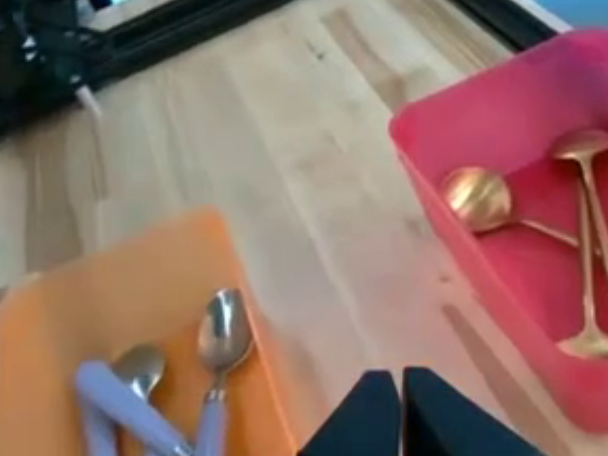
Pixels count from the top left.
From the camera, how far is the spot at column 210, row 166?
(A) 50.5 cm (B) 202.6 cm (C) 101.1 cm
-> A
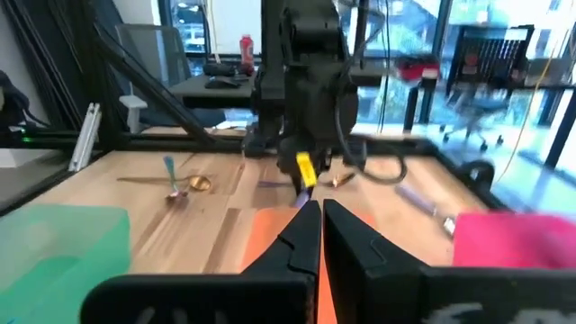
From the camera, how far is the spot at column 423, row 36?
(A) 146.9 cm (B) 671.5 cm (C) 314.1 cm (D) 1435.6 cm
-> C
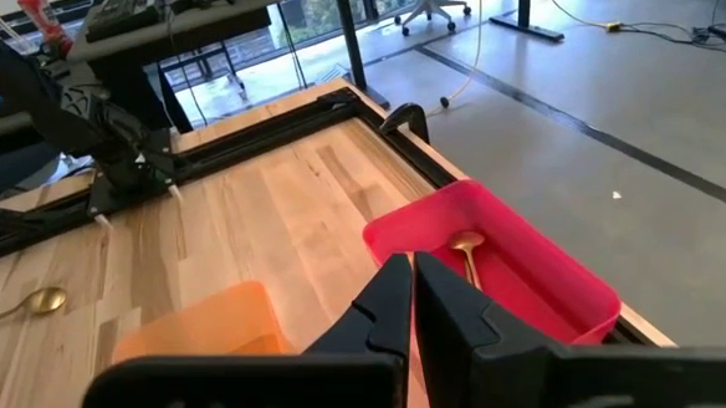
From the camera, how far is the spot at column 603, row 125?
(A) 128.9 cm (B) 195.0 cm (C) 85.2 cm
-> B
